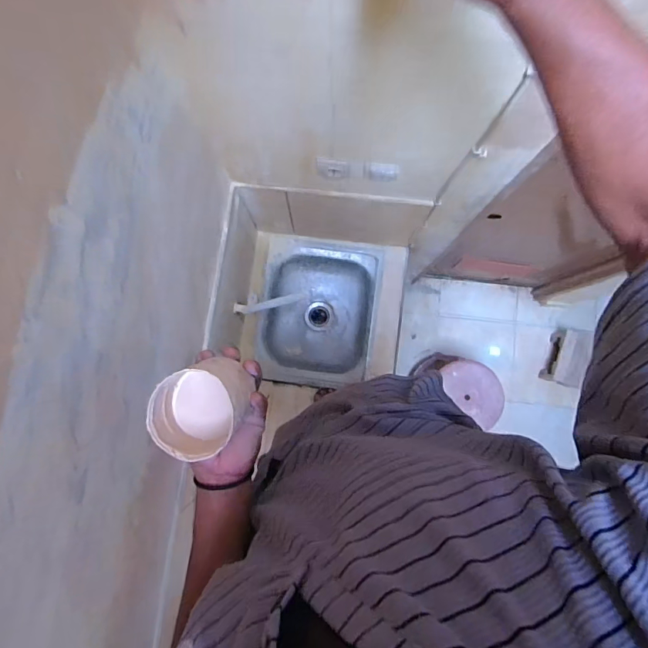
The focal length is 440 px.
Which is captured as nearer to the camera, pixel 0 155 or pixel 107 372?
pixel 0 155

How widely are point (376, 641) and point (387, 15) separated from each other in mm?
652

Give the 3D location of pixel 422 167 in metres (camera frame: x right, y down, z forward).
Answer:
(0.223, -0.356, 0.990)

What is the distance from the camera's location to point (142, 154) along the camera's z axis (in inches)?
26.79

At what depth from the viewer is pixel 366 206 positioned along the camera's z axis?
147.0cm

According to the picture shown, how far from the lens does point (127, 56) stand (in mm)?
597

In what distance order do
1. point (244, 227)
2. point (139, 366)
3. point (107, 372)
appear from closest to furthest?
point (107, 372) < point (139, 366) < point (244, 227)

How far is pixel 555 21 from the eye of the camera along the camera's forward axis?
0.32m

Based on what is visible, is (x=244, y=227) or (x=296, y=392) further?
(x=296, y=392)

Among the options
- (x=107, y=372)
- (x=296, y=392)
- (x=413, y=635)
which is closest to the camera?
(x=413, y=635)

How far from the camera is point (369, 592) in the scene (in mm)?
229

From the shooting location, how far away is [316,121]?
33.44 inches

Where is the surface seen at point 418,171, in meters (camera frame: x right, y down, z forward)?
(0.217, -0.353, 1.005)

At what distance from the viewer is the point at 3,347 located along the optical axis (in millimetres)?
450

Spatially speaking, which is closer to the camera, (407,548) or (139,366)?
(407,548)

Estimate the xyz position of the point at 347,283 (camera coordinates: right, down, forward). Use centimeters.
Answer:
(8.7, -15.4, 163.8)

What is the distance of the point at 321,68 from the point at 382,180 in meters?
0.40

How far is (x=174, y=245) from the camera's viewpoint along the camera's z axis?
0.86 metres

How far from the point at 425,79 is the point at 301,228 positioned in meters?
0.86

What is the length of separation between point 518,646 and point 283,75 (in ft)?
2.59

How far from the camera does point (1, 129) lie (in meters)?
0.40

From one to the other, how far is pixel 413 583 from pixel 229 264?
1.09 m

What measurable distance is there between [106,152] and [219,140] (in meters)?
0.40
